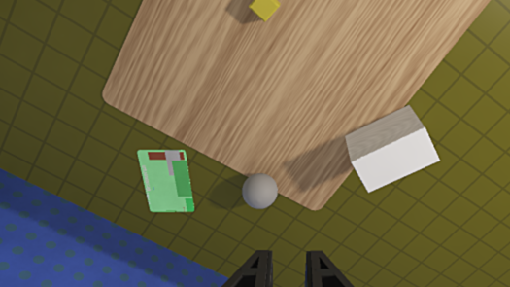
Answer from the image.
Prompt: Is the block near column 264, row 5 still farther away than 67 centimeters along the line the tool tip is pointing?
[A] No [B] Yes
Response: A

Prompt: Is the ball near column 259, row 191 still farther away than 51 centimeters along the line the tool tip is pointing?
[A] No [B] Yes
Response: A

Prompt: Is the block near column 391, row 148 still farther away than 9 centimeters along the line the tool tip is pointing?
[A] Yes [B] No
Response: A

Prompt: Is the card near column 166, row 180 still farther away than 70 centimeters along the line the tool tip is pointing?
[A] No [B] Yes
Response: A

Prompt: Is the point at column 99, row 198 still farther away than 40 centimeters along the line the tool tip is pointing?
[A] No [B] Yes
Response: A

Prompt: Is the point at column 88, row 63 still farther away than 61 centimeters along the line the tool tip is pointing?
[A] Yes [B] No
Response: B

